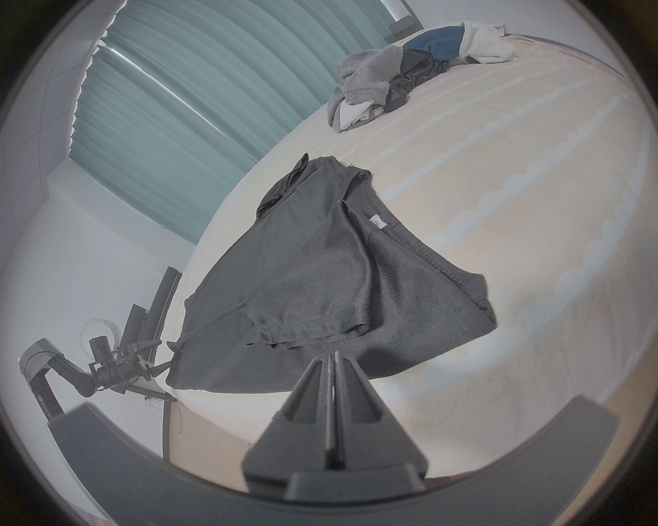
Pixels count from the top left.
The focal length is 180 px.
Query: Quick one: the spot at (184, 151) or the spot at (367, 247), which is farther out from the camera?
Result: The spot at (184, 151)
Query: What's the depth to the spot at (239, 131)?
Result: 124.1 cm
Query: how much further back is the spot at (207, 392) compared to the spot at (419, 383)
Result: 11.4 cm
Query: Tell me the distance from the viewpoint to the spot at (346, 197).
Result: 20.4 cm
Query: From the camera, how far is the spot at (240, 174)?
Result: 158.4 cm
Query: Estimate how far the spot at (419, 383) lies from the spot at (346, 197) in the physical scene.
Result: 19.3 cm
